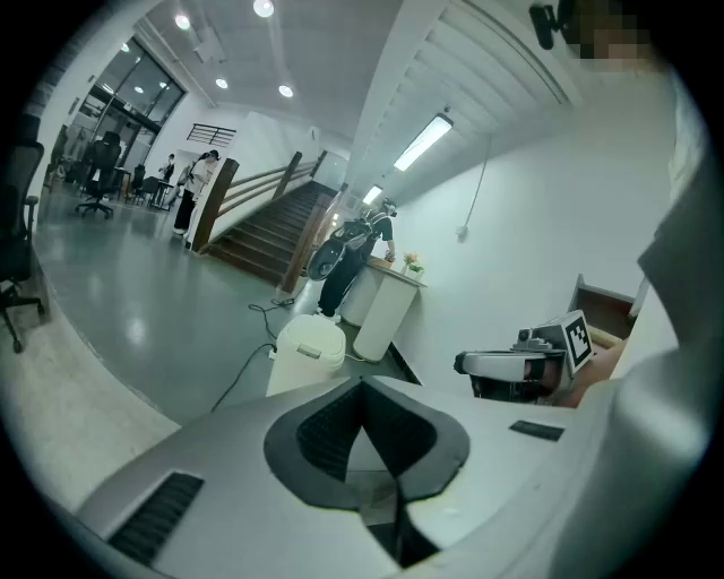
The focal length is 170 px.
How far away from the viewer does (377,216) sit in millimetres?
1718

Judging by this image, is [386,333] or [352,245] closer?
[386,333]

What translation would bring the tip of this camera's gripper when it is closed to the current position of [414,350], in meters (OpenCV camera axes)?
(0.464, 0.496, 1.321)

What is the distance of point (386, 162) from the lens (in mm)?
2694

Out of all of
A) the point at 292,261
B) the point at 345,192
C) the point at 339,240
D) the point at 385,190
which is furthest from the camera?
the point at 345,192

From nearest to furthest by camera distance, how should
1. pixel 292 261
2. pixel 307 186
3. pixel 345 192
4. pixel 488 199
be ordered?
pixel 488 199 → pixel 292 261 → pixel 345 192 → pixel 307 186

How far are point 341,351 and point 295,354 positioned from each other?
15.2cm

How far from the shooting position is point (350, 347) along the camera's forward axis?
148.3 centimetres

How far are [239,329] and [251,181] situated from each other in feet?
8.968

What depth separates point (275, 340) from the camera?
1.069 meters

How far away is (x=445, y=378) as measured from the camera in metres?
1.010

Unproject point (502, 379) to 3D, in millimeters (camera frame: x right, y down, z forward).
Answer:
(162, 105, 149)

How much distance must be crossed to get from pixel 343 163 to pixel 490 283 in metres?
6.829

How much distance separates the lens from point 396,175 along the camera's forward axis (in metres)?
3.009

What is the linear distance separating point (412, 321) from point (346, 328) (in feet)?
2.348

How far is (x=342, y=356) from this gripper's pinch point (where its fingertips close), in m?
0.458

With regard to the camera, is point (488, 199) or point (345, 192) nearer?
point (488, 199)

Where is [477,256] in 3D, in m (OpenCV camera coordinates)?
(0.874, -0.242, 1.126)

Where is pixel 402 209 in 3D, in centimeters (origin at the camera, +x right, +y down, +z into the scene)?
(82.7, -160.0, 323.8)

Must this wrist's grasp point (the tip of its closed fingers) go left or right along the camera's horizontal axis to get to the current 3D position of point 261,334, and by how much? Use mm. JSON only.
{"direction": "left", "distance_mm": 696}

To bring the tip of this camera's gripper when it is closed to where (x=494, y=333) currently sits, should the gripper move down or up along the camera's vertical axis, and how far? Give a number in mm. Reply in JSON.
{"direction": "down", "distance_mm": 205}

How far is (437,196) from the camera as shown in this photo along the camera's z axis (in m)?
2.016

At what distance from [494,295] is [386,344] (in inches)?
35.16

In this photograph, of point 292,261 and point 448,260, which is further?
point 292,261

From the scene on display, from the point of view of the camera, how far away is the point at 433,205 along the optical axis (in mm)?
2037

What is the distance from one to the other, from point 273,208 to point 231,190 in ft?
4.628

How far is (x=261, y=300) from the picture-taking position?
1.556 m
